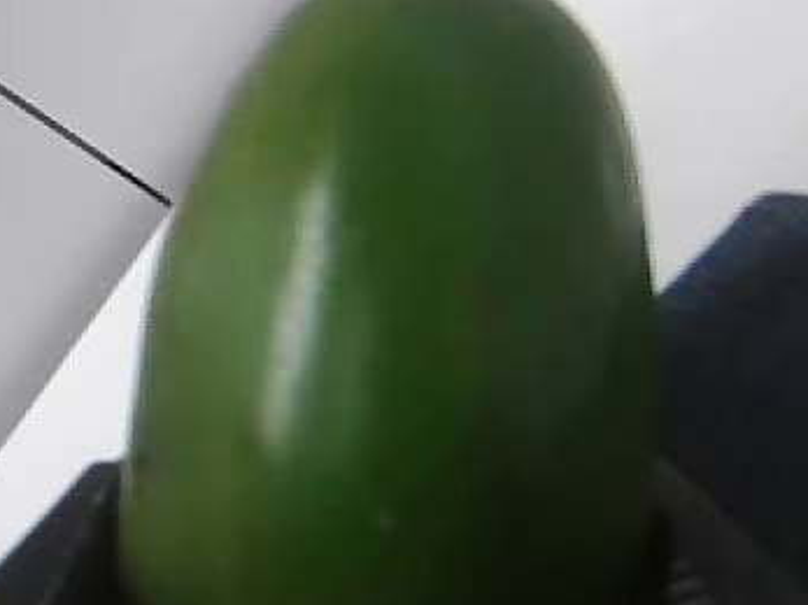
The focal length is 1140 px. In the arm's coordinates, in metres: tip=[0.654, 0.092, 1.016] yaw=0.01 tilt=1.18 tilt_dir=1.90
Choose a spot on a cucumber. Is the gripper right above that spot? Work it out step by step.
Cucumber: at (394, 359)
Going straight down, the gripper lands at: (373, 530)
Offset right in the image ≈ 0.026 m
Offset up in the image ≈ -0.006 m (measured parallel to the ground, though from here the point appears above the landing spot)
Image right, in the arm's axes = (cos(yaw), sin(yaw)) = (cos(0.01), sin(0.01)) = (1.000, 0.010)
Image up, in the arm's axes = (-sin(yaw), cos(yaw)) = (-0.010, 1.000)
Move = offset right × image right + offset up × image up = 0.026 × (1.000, 0.010) + (-0.006) × (-0.010, 1.000) = (0.026, -0.006) m
New position = tip + move = (0.654, 0.092) + (0.026, -0.006) = (0.680, 0.086) m
Length of the move = √(0.026² + (-0.006)²) = 0.027 m
Lined up (within 0.02 m)? 0.027 ≥ 0.02, so no
